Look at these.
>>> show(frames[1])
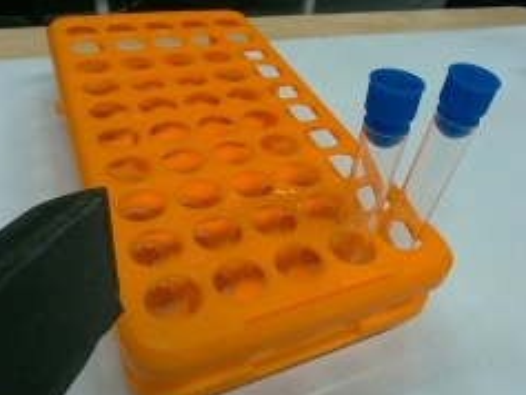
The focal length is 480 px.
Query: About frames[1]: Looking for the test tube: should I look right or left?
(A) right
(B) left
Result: (A)
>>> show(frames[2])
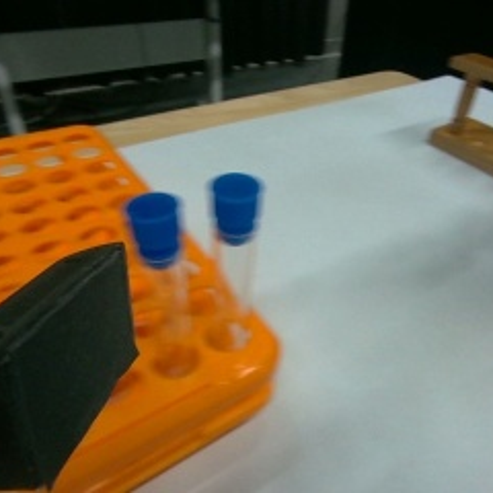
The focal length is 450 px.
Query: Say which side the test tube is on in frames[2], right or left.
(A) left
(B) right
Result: (A)
